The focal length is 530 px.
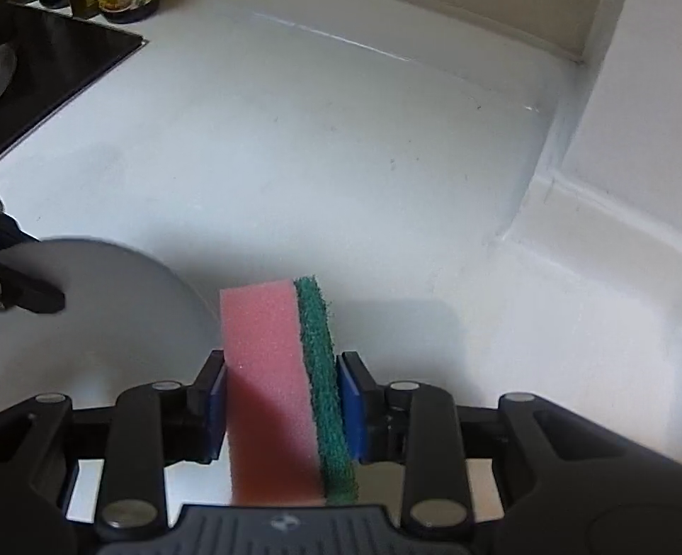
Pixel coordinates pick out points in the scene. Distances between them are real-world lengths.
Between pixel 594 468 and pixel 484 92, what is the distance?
390 millimetres

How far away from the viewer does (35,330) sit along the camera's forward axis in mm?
226

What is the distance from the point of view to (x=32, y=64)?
16.40 inches

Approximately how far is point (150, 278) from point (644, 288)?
27.2 cm

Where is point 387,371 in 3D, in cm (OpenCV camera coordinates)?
(2.4, 4.8, 26.9)

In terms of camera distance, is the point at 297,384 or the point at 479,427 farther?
the point at 297,384

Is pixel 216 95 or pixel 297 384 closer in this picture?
pixel 297 384

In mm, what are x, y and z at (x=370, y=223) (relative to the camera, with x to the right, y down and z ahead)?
(18, -33, 323)

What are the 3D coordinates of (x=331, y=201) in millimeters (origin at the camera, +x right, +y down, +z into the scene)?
(-6, -48, 332)

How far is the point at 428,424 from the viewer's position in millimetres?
85

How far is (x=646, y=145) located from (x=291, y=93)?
26.7cm

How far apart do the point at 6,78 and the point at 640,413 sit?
569mm

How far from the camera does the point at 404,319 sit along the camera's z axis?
0.29 meters

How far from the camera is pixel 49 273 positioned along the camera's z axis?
0.21m

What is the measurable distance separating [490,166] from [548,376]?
15.6cm

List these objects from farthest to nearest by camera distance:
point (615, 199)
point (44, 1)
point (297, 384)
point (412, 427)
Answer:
1. point (44, 1)
2. point (615, 199)
3. point (297, 384)
4. point (412, 427)

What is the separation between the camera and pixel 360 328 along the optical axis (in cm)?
28.2

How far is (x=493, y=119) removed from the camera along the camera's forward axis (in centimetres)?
38.3

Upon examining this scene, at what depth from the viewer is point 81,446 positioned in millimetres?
83

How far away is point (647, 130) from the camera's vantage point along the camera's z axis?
0.22 m

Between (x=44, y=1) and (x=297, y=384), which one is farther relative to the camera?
(x=44, y=1)

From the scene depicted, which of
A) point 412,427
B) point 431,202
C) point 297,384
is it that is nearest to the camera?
point 412,427

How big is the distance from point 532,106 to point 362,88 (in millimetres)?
140
